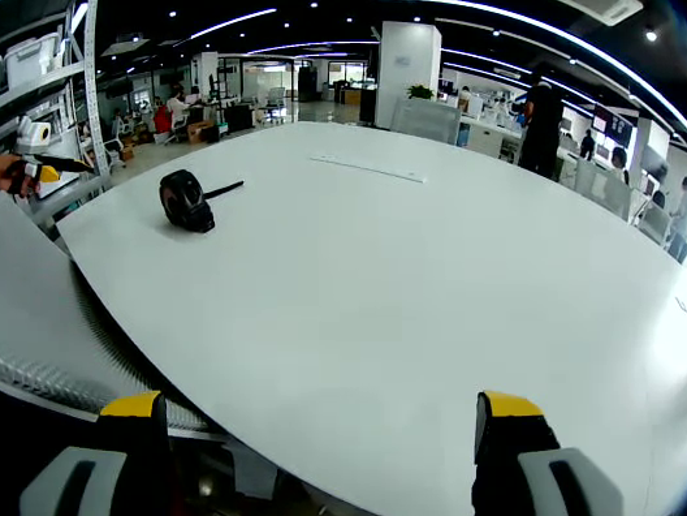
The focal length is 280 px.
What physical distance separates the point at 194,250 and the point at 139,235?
0.456 ft

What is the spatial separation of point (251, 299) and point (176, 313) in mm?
84

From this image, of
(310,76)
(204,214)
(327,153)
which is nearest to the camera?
(204,214)

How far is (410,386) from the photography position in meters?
0.204

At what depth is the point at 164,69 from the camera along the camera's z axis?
14.425ft

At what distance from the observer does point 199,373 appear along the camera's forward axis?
0.195 meters

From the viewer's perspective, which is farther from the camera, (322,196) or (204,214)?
(322,196)

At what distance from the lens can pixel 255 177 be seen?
55.9 centimetres

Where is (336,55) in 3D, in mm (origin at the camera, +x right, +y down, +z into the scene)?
(-72, -4801, 5232)

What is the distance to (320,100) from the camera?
5804mm

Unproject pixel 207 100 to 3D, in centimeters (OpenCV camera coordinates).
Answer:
(-253.4, -305.2, 417.9)

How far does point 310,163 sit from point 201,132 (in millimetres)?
4251

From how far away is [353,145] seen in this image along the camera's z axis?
837 mm

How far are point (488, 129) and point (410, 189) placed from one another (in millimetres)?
2822

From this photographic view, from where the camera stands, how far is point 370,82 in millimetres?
5259

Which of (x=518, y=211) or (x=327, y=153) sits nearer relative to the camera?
(x=518, y=211)

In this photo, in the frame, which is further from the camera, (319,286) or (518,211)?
(518,211)

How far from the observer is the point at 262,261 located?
1.062 feet

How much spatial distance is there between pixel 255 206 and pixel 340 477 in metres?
0.411

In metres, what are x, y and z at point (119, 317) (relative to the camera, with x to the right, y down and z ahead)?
(-0.249, 0.064, 0.226)

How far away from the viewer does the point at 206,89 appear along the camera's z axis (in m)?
4.550

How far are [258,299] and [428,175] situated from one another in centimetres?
53.7

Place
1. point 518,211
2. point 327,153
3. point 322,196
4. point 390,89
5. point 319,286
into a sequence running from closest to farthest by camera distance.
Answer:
point 319,286 < point 322,196 < point 518,211 < point 327,153 < point 390,89
